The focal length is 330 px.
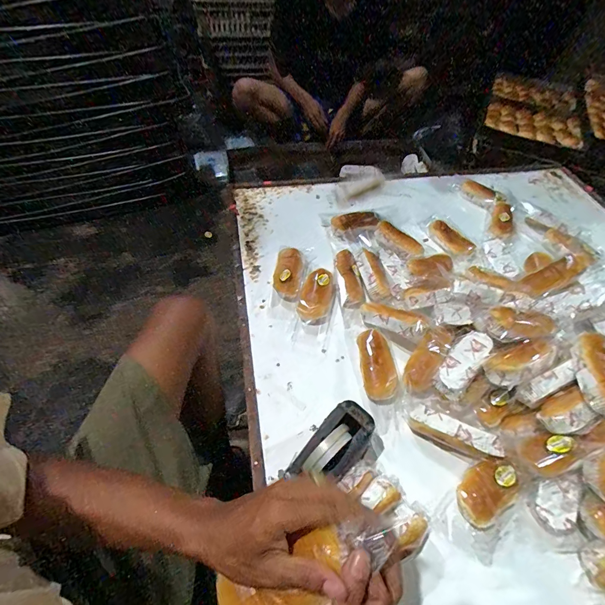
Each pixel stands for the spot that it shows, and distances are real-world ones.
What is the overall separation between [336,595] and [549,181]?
1.351m

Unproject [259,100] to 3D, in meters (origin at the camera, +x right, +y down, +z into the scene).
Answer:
(-0.152, -0.708, 1.160)

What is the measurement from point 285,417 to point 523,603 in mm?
439

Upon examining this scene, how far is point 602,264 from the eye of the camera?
893 mm

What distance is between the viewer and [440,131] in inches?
66.46

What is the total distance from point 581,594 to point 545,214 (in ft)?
2.850

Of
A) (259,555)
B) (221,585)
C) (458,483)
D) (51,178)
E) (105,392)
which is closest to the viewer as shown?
(259,555)

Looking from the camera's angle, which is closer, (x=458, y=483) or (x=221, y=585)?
(x=221, y=585)

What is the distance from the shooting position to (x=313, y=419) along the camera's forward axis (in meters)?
0.627

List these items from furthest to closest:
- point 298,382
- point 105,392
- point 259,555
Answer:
point 298,382 > point 105,392 > point 259,555

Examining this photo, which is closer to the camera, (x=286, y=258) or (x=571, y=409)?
(x=571, y=409)

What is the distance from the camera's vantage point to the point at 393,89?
1.422 metres

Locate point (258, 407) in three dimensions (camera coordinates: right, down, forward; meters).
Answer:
(-0.085, 0.200, 0.632)

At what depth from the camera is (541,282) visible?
2.401 feet

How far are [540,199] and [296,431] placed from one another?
1.035 meters

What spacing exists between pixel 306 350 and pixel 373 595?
18.21 inches

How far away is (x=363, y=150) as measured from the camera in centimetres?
161.2

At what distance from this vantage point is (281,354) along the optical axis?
70.4cm

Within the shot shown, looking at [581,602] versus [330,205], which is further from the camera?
[330,205]

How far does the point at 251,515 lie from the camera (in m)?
0.288

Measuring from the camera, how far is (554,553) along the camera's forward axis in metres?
0.506

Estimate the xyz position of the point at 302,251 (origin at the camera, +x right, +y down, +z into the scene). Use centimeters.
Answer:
(-0.1, -13.0, 84.8)

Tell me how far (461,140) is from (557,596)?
1837 millimetres
